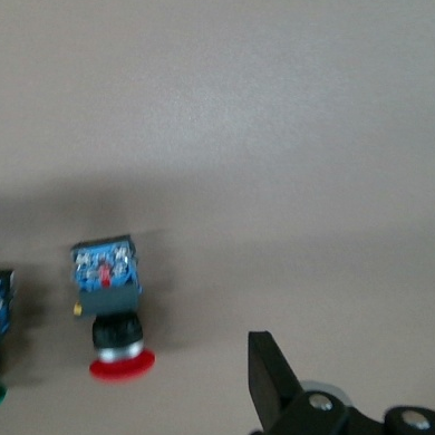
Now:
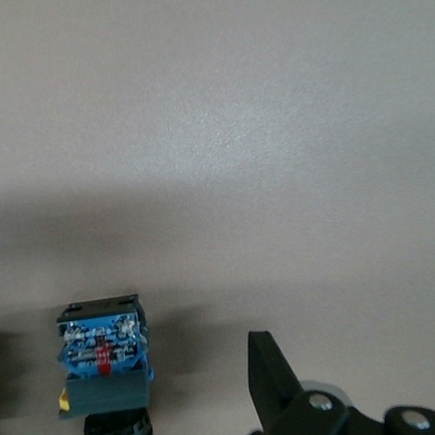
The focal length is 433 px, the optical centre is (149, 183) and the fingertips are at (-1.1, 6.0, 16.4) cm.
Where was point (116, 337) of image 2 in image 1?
[113, 260]
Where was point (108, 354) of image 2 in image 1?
[108, 272]
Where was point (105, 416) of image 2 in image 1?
[107, 315]
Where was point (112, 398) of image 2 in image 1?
[111, 303]
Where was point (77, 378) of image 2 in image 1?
[86, 291]
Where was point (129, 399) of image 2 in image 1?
[124, 304]
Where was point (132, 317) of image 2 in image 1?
[125, 245]
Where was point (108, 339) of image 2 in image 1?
[108, 262]
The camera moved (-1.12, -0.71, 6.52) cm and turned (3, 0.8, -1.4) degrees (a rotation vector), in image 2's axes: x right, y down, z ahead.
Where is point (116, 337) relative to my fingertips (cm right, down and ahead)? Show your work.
Match in image 1: (113, 260)
Lens distortion: small
Without the rotation = (113, 260) rotated by (-3, -0.8, 1.4) degrees = (104, 283)
Parallax in y = 283 - 337 = -54 px
Pixels from centre = 283 - 183 = 100 px
Depth = (focal length * move down - pixels from centre * move ahead) / parallax = (433 * (-0.71) - 100 * 6.52) / (-54) = (-307.43 - 652) / (-54) = -959.43 / (-54) = 17.8 cm
Right of the camera = (x - centre x) * depth / focal length = (116 - 149) * 17.8 / 433 = -1.4 cm
Down from the camera = (y - centre y) * depth / focal length = (337 - 183) * 17.8 / 433 = 6.3 cm
From the fingertips = (right, down, depth) - fingertips = (-1.4, 6.3, 17.8) - (-1.1, 6.0, 16.4) = (-0.3, 0.3, 1.4) cm
Between the fingers? maybe
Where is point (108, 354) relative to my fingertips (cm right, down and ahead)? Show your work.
Match in image 1: (108, 272)
Lens distortion: small
Without the rotation = (108, 272) rotated by (-3, -0.8, 1.4) degrees = (99, 295)
Parallax in y = 295 - 354 = -59 px
Pixels from centre = 295 - 183 = 112 px
Depth = (focal length * move down - pixels from centre * move ahead) / parallax = (433 * (-0.71) - 112 * 6.52) / (-59) = (-307.43 - 730.24) / (-59) = -1037.67 / (-59) = 17.6 cm
Right of the camera = (x - centre x) * depth / focal length = (108 - 149) * 17.6 / 433 = -1.7 cm
Down from the camera = (y - centre y) * depth / focal length = (354 - 183) * 17.6 / 433 = 7.0 cm
From the fingertips = (right, down, depth) - fingertips = (-1.7, 7.0, 17.6) - (-1.1, 6.0, 16.4) = (-0.6, 1.0, 1.2) cm
Between the fingers? maybe
